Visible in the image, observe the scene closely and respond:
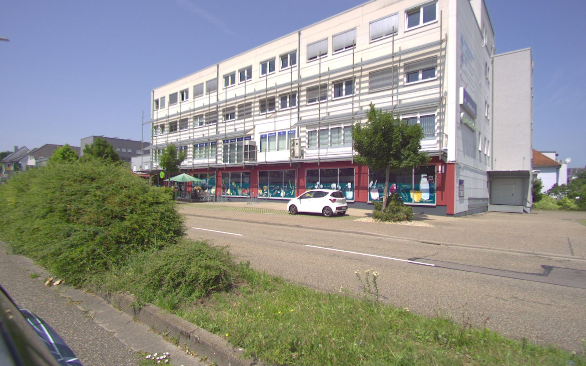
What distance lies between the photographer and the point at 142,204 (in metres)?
5.49

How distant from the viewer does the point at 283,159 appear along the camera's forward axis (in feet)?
85.5

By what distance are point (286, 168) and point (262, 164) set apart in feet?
8.98

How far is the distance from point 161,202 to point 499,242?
999cm

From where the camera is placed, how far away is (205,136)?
32.5 meters

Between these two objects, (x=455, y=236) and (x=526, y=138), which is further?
(x=526, y=138)

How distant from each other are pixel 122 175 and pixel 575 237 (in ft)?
44.4

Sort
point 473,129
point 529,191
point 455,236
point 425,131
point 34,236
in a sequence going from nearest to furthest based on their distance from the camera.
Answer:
point 34,236 → point 455,236 → point 425,131 → point 473,129 → point 529,191

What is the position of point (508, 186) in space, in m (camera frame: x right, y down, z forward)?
(20.72, 0.44, 28.61)

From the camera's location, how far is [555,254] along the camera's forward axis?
792 cm

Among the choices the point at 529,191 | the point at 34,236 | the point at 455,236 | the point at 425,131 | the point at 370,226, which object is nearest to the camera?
the point at 34,236

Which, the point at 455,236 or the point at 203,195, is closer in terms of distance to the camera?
the point at 455,236

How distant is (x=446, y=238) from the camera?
10.2 meters

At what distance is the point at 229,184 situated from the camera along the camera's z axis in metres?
30.5

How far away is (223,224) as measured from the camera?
13.9 metres

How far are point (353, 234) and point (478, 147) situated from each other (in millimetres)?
18214

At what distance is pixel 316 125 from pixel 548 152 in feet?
168

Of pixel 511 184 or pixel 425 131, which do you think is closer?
pixel 425 131

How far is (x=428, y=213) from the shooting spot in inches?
725

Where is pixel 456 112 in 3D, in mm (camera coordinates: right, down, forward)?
(9710, -3928, 17623)

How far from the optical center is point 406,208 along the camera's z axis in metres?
14.8

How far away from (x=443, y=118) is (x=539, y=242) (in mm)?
10115

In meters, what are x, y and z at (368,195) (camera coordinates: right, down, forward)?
(5.53, 0.87, 20.94)
